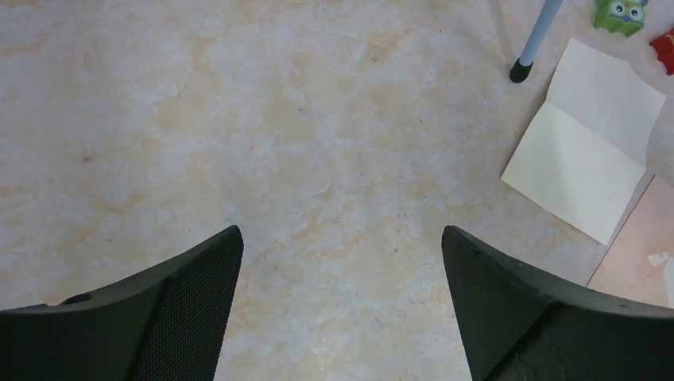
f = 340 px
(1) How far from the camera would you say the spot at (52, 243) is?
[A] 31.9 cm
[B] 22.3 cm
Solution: A
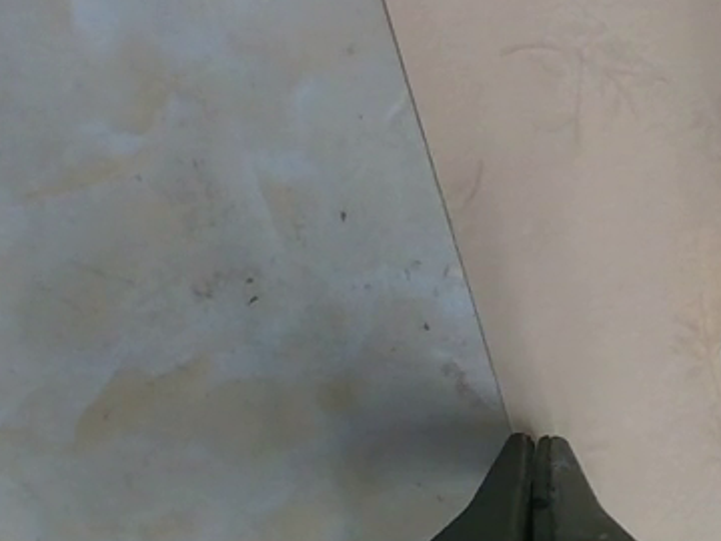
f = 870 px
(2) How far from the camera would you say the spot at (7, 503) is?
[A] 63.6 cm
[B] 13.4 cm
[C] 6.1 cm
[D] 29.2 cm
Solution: B
